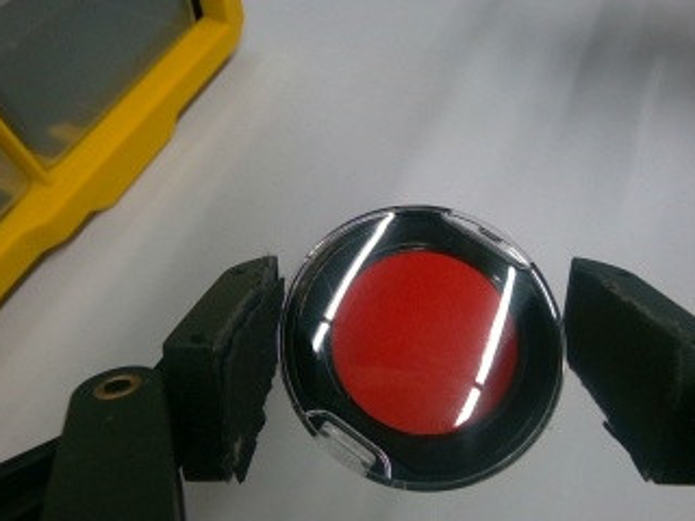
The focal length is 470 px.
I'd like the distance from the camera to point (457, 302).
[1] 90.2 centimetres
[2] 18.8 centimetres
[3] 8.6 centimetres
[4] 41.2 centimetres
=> 3
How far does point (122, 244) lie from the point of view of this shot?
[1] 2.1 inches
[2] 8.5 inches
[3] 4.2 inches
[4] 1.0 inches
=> 2
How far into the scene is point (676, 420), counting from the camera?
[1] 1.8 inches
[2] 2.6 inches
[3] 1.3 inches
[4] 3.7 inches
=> 2
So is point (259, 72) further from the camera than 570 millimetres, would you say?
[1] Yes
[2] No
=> 2
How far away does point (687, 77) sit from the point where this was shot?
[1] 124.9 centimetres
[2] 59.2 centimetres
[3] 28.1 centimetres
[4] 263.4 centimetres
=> 3
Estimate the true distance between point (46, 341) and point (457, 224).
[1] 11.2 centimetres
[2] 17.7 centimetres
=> 2
